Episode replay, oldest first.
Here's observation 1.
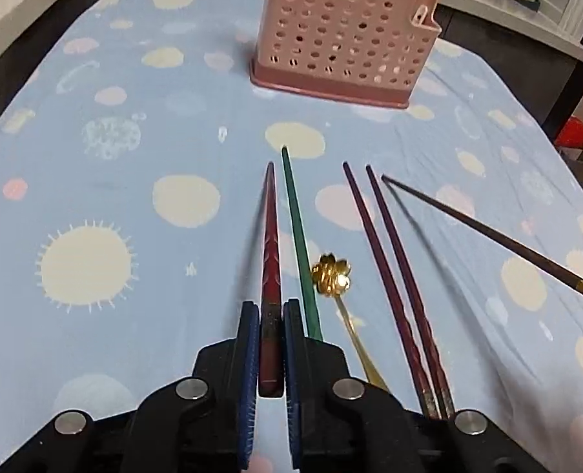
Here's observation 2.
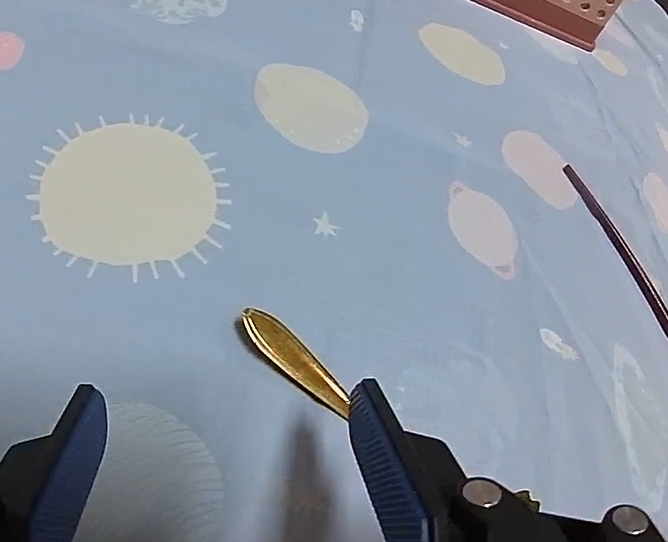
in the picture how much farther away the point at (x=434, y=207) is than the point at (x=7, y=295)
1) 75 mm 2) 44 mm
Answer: 1
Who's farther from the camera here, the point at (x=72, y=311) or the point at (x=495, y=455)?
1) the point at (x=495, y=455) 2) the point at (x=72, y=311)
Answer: 1
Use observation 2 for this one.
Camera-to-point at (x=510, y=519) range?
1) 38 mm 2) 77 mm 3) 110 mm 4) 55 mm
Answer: 2
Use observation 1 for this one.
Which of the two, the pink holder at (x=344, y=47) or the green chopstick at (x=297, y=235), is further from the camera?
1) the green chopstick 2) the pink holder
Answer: 2
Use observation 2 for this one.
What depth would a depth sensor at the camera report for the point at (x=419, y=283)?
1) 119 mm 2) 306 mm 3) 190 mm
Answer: 3
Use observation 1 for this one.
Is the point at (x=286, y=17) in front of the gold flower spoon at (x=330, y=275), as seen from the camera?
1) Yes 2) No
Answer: 2
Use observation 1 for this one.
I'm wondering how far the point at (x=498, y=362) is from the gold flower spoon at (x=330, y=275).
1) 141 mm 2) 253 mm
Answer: 1
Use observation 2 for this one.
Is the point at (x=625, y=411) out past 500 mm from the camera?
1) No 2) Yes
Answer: 1
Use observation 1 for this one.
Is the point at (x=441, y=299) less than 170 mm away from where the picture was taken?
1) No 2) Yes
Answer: 1
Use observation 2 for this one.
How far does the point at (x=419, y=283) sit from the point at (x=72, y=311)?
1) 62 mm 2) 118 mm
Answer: 2
